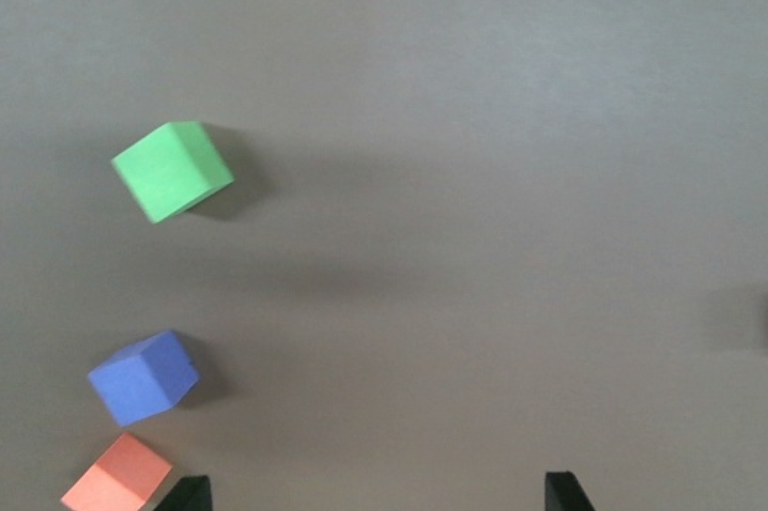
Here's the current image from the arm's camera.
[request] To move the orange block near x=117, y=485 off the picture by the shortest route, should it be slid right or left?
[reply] left
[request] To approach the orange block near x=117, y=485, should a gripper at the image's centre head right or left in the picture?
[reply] left
